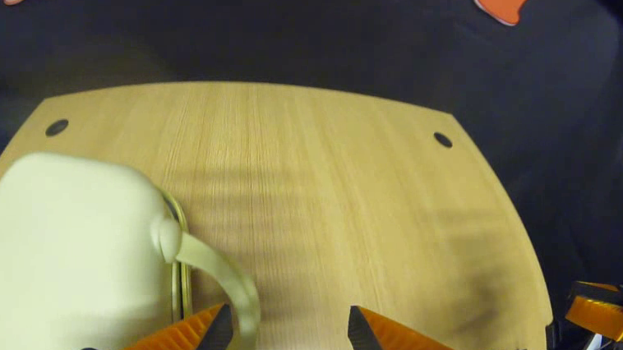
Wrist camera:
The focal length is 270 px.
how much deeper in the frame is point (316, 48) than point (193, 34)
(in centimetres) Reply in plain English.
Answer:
The depth of point (316, 48) minus the depth of point (193, 34) comes out to 6.9 centimeters.
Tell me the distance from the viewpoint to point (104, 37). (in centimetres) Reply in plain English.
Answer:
Judging by eye, point (104, 37) is 27.5 centimeters from the camera.
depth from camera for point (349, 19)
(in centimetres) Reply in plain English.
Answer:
The z-distance from the camera to point (349, 19) is 35.0 centimeters.
